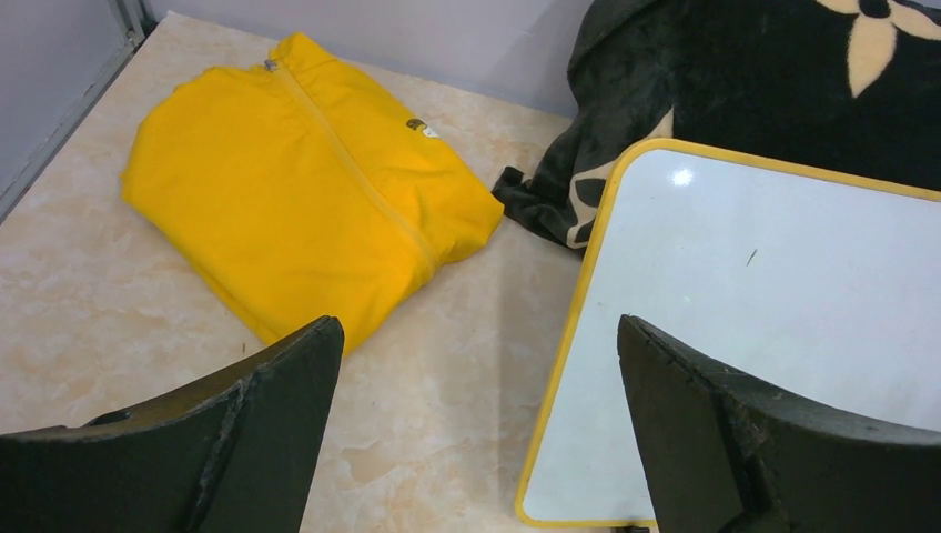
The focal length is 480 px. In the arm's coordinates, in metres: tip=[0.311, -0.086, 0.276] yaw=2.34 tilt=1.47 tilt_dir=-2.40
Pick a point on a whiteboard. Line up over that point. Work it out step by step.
Whiteboard: at (772, 261)
Spot straight below the gripper: (391, 483)
Offset right in the image ≈ 0.174 m
Offset up in the image ≈ 0.079 m
Image right, in the arm's axes = (cos(yaw), sin(yaw)) = (cos(2.34), sin(2.34)) = (-0.696, 0.718)
Image up, in the arm's axes = (-sin(yaw), cos(yaw)) = (-0.718, -0.696)
Move = offset right · image right + offset up · image up = 0.174 · (-0.696, 0.718) + 0.079 · (-0.718, -0.696) = (-0.178, 0.070) m
New position = tip + move = (0.311, -0.086) + (-0.178, 0.070) = (0.133, -0.016) m
Distance to move = √((-0.178)² + 0.070²) = 0.191 m
Lined up already (within 0.02 m)? 0.191 ≥ 0.02, so no
